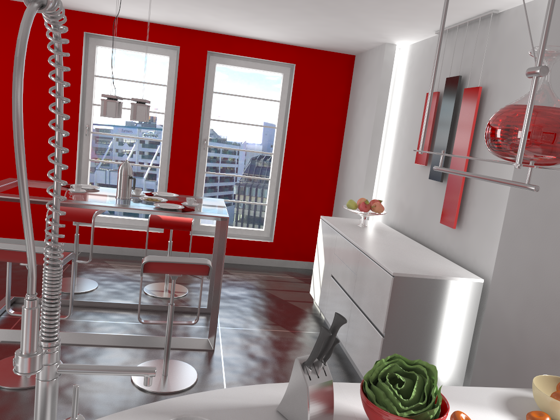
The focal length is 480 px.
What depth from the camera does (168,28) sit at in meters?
5.26

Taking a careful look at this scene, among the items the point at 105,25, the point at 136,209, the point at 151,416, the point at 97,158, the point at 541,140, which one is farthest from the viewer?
the point at 97,158

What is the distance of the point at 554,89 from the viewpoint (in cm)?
240

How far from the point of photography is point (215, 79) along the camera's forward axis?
18.2ft

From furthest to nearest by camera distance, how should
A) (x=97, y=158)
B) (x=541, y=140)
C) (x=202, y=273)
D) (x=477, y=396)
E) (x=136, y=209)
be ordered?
(x=97, y=158), (x=136, y=209), (x=202, y=273), (x=477, y=396), (x=541, y=140)

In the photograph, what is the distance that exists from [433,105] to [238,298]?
2481mm

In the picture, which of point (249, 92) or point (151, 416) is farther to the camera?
point (249, 92)

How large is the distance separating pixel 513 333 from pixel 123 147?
175 inches

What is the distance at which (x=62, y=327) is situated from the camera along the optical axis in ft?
11.8

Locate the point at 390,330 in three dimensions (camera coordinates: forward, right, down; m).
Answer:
(3.00, 0.68, 0.74)

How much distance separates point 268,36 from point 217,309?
3092mm

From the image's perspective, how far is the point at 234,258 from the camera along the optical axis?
582 centimetres

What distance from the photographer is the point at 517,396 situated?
158 centimetres

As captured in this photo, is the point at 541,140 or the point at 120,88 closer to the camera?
the point at 541,140

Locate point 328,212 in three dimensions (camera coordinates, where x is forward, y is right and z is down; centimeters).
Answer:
(592, 59, 3)

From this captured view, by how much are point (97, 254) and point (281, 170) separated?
7.64ft

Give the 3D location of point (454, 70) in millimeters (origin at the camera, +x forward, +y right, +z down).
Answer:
(3786, 1364, -1086)

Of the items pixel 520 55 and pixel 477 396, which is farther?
pixel 520 55

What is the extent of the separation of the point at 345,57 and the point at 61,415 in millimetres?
4594

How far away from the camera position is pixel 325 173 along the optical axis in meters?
5.83

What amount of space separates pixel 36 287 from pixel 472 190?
3.71 metres

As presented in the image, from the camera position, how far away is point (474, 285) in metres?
3.04

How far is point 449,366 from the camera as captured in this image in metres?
3.11
